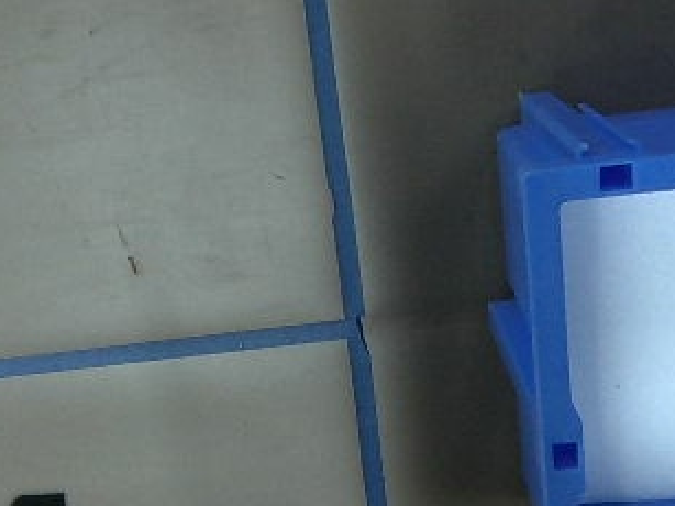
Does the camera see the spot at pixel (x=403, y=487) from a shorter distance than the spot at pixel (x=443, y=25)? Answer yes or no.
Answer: no
